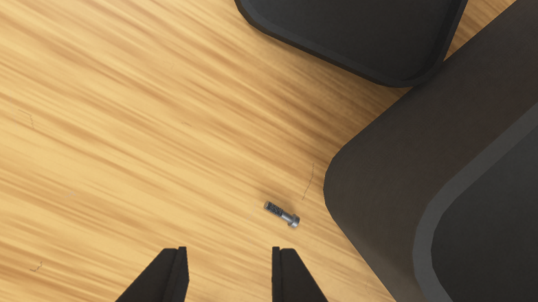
(1) Quick one: lateral offset from the jaws to the bolt?
Solution: Seen from the wrist camera, the bolt is offset from the fingertips by 21 millimetres right.
(2) After going 53 millimetres forward, am I still short of the bolt?
Solution: Yep.
(3) Determine the lateral and vertical displacement of the end effector required to align it with pixel (438, 84) in the gripper frame.
Solution: The planar move that aligns the end effector with pixel (438, 84) is 108 millimetres right and 24 millimetres up.
(4) How far to the left or right of where the gripper is pointing is pixel (508, 149)?
Solution: To be in line with pixel (508, 149), the fingertips should slide 105 millimetres right.
(5) Is pixel (508, 149) still farther away than 20 millimetres along the line the tool tip is pointing?
Solution: Yep.
(6) For a straight-on approach to pixel (177, 74), what lateral and vertical repositioning does the gripper need first?
Solution: In the wrist camera view, aligning the jaws with pixel (177, 74) takes a move of 34 millimetres left and 33 millimetres up.
